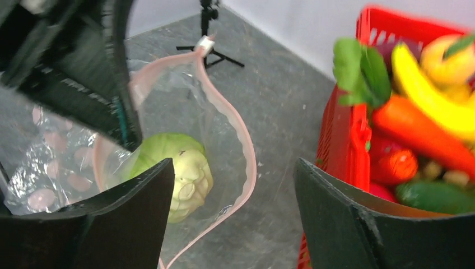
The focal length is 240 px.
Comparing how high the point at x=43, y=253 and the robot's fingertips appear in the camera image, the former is lower.
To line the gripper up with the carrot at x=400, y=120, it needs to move 19 cm to the right.
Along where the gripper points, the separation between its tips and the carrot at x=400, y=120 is 11 cm.
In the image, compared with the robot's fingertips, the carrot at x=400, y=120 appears higher.
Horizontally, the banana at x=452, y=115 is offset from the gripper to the right.
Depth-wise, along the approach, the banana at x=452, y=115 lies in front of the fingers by 12 cm.
